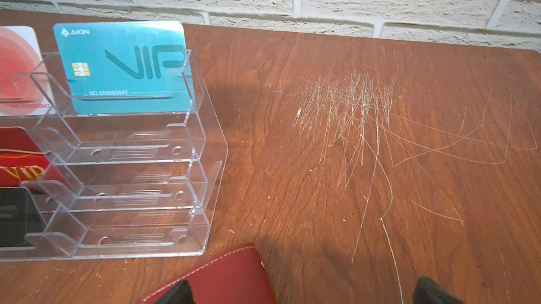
- Estimate depth: the teal card. Measure in m.
- The camera depth at the teal card is 0.157m.
- Actual length of the teal card, please. Measure in m.
- A ruler laid along the teal card would read about 0.089m.
